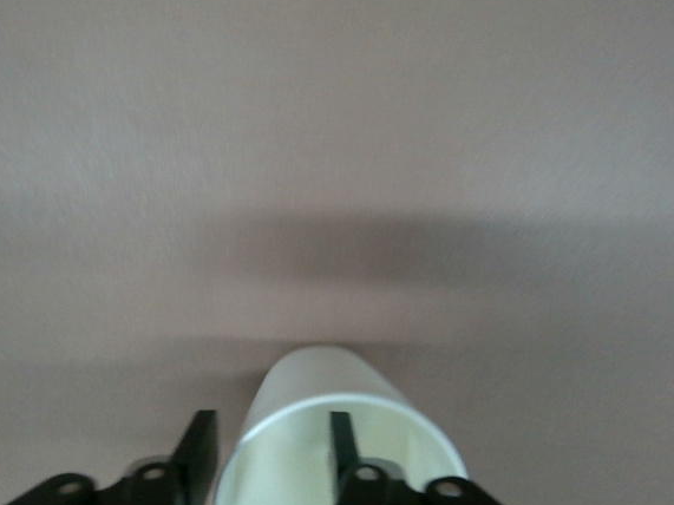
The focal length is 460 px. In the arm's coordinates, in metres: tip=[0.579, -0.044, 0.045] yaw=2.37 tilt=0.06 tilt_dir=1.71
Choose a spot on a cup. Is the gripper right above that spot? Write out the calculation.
Cup: pixel (274, 504)
Spot straight below the gripper: (273, 398)
Offset right in the picture ≈ 0.000 m
Offset up in the picture ≈ -0.023 m
Picture right, in the arm's axes = (cos(yaw), sin(yaw)) = (cos(2.37), sin(2.37)) = (-0.717, 0.697)
Picture up, in the arm's axes = (-sin(yaw), cos(yaw)) = (-0.697, -0.717)
Move = offset right × picture right + offset up × picture up = 0.000 × (-0.717, 0.697) + (-0.023) × (-0.697, -0.717) = (0.016, 0.016) m
Goal = tip + move = (0.579, -0.044) + (0.016, 0.016) = (0.595, -0.028) m
Distance to move = √(0.016² + 0.016²) = 0.023 m
Lined up (within 0.02 m)? 0.023 ≥ 0.02, so no
